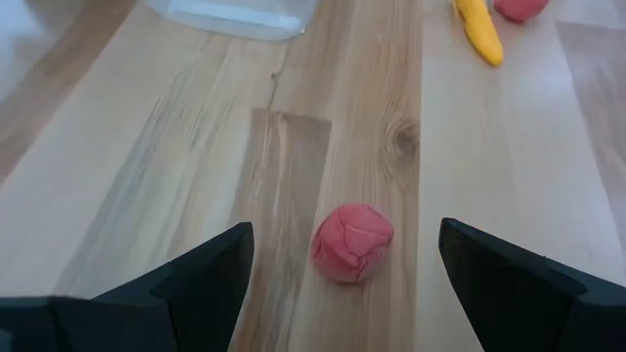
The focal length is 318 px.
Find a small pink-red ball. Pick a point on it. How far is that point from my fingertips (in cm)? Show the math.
Where the fingertips would meet: pixel (345, 234), depth ≈ 11.0 cm
Small pink-red ball: pixel (353, 242), depth ≈ 10.6 cm
Ahead = object depth − fingertip depth = 10.6 − 11.0 = -0.4 cm
Right of the fingertips ≈ 0.2 cm
Down from the fingertips ≈ 0.2 cm
Total distance = √(ahead² + right² + down²) = √((-0.4)² + 0.2² + 0.2²) = 0.5 cm
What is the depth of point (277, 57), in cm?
17.7
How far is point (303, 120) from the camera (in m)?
0.157
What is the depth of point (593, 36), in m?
0.201
